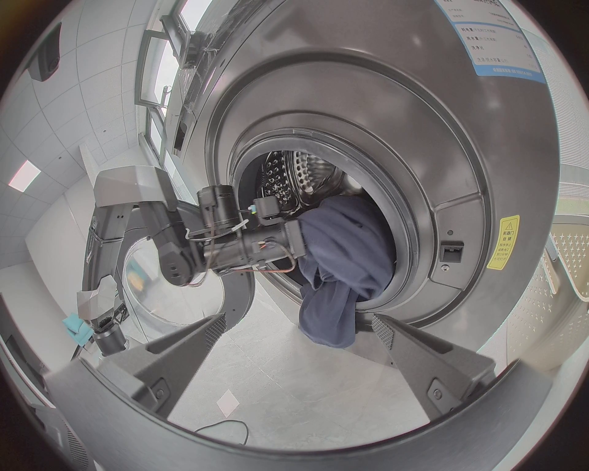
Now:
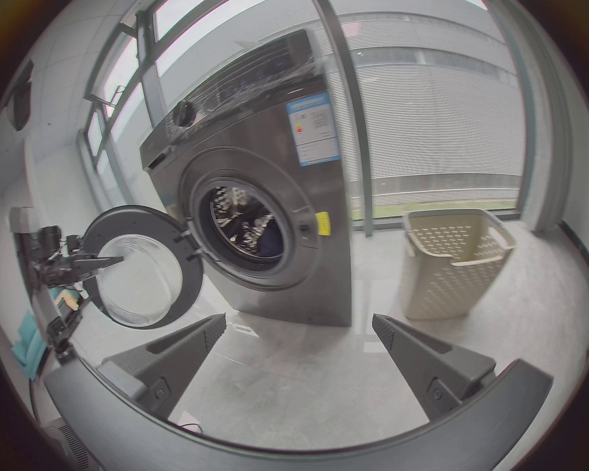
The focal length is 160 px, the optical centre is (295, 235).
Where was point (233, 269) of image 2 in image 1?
[295, 287]
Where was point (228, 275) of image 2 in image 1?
[287, 292]
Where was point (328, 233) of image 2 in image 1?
[502, 265]
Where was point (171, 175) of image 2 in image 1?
[199, 154]
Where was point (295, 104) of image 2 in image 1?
out of view
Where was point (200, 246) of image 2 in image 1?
hidden
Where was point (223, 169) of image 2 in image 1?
[265, 119]
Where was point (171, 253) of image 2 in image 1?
hidden
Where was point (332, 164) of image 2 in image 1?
moved
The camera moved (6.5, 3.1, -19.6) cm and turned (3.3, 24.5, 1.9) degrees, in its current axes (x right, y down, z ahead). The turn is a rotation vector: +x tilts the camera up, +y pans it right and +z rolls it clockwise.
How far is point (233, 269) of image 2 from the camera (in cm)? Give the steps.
Match in image 1: (295, 287)
Lens distortion: small
Without the rotation = (295, 287) rotated by (-3.3, -24.5, -1.9) degrees = (223, 304)
Disparity in y = 304 - 269 = 35 px
Pixels from centre = 304 - 235 = 69 px
Depth = (focal length * move down - pixels from centre * move ahead) / disparity = (160 * 3.1 - 69 * (-19.6)) / 35 = (496 - (-1352.4)) / 35 = 1848.4 / 35 = 52.8 cm
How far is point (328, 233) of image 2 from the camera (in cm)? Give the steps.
Match in image 1: (502, 265)
Lens distortion: too large to triangulate
Depth: about 33.4 cm
